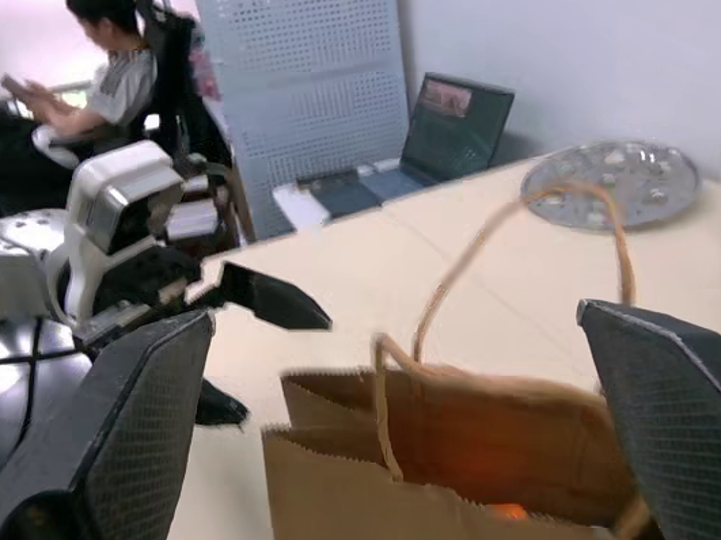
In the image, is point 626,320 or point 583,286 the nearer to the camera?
point 626,320

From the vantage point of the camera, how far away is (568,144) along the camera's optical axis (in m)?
0.912

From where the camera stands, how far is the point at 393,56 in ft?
4.418

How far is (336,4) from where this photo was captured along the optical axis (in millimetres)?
1264

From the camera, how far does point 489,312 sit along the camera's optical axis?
52.1 centimetres

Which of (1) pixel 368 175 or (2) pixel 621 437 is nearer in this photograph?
(2) pixel 621 437

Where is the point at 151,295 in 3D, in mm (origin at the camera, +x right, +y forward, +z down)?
(-102, 258, 12)

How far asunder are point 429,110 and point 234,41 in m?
0.491

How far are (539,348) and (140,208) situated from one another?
36.0 cm

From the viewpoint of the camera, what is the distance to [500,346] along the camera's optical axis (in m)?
0.481

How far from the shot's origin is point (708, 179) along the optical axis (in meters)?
0.697

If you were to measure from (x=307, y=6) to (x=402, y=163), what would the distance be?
440mm

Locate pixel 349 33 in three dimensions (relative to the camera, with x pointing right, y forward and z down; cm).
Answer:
(-2.6, 129.9, -57.9)

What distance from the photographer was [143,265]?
0.266m

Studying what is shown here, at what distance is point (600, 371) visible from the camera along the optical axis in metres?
0.101

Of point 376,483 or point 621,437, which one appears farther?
point 376,483

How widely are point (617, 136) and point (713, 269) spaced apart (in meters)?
0.355

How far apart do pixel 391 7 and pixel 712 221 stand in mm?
958

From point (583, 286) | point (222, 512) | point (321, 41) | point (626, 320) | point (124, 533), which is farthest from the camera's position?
point (321, 41)

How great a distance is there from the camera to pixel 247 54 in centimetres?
127.3

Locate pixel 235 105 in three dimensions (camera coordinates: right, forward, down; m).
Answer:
(-0.311, 1.323, -0.411)

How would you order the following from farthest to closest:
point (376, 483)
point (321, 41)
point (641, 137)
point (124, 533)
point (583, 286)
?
point (321, 41) → point (641, 137) → point (583, 286) → point (376, 483) → point (124, 533)

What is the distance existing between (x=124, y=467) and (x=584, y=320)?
0.087 m
